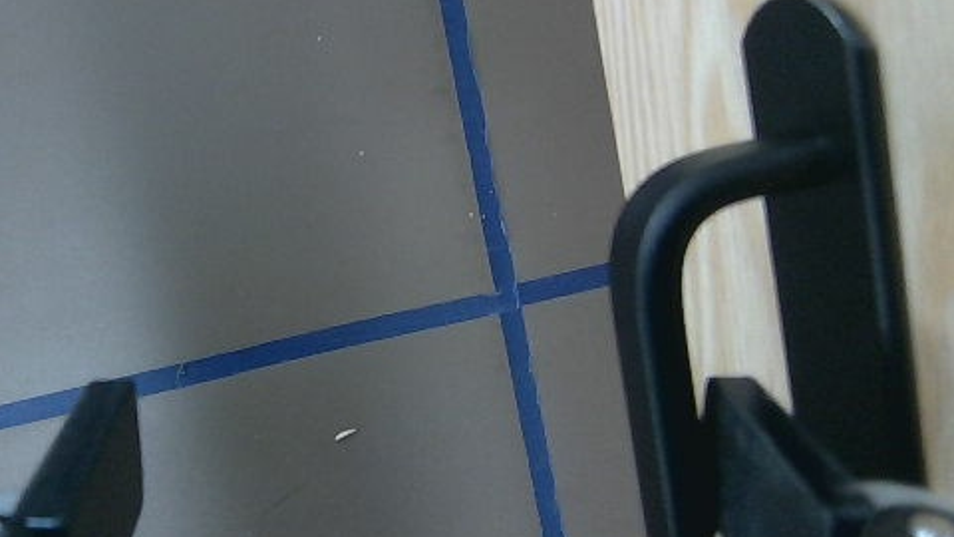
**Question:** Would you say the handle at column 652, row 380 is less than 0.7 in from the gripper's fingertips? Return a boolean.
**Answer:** false

